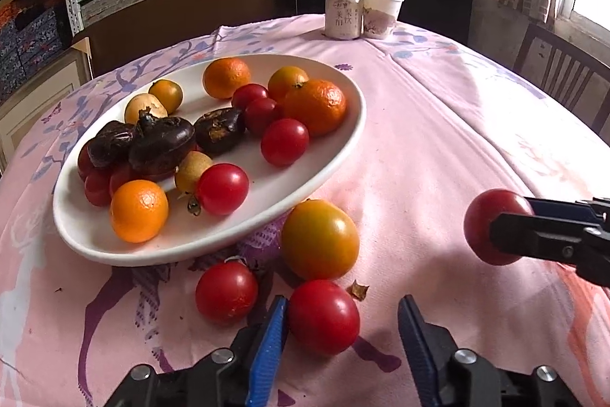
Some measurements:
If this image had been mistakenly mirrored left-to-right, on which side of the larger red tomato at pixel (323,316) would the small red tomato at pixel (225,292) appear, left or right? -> Right.
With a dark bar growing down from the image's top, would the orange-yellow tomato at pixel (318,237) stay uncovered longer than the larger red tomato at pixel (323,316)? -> No.
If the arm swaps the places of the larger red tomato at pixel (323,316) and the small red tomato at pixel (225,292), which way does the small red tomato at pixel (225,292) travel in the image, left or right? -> Right.
